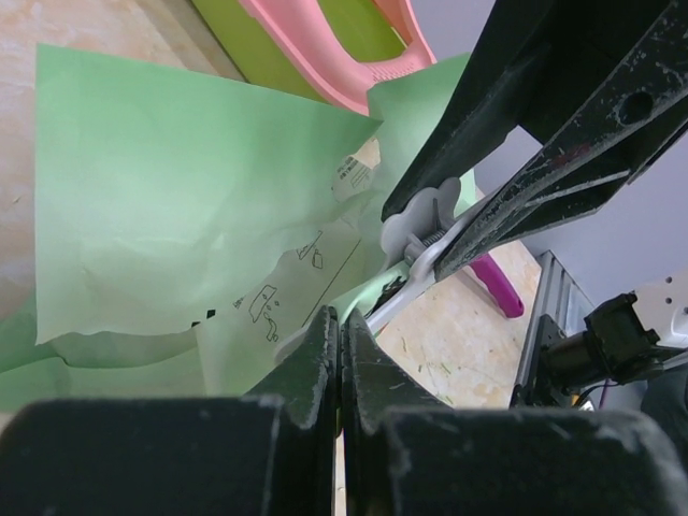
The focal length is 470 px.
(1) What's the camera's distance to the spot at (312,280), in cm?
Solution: The depth is 19.9 cm.
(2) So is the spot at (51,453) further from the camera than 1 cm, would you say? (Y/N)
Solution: Y
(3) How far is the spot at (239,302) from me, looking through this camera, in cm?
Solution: It's about 18.2 cm away.
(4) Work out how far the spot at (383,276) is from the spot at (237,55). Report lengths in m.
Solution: It's about 0.397 m.
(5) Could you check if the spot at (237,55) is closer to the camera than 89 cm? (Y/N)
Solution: Y
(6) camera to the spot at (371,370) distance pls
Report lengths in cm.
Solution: Approximately 9.2 cm.
